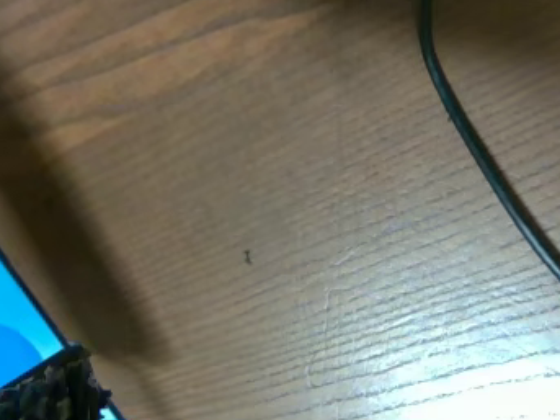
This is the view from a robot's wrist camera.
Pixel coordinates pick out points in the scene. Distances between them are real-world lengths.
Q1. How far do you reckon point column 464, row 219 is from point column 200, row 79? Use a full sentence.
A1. The estimated distance from point column 200, row 79 to point column 464, row 219 is 12.1 cm.

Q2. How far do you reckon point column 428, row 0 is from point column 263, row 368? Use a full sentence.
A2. The estimated distance from point column 263, row 368 to point column 428, row 0 is 16.6 cm.

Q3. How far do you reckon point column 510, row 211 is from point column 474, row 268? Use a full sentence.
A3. The estimated distance from point column 474, row 268 to point column 510, row 211 is 2.6 cm.

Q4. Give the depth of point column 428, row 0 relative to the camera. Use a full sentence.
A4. The depth of point column 428, row 0 is 18.7 cm.

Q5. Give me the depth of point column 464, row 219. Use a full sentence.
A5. Along the camera's viewing axis, point column 464, row 219 is 19.7 cm out.

